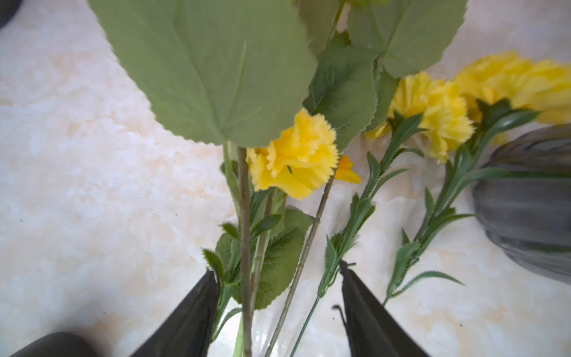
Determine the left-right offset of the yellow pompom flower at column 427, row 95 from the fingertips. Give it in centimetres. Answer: 9.9 cm right or so.
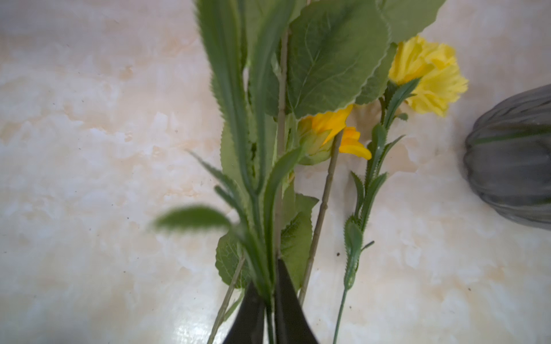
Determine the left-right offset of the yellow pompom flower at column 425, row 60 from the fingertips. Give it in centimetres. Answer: 10.6 cm right or so.
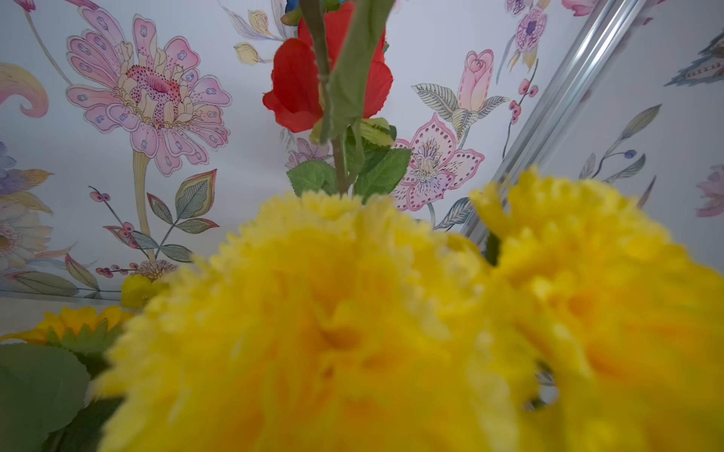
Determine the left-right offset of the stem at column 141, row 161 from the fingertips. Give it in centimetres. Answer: 25.9 cm left or so.
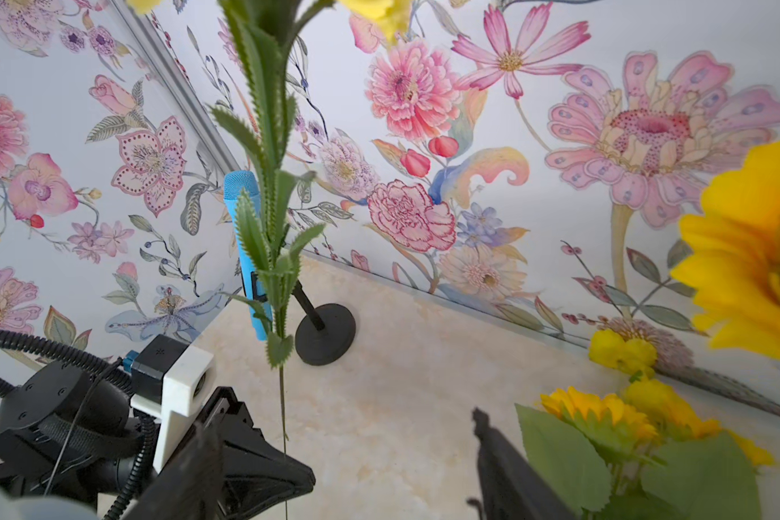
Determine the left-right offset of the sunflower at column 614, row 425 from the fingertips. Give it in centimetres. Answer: 23.3 cm right or so.
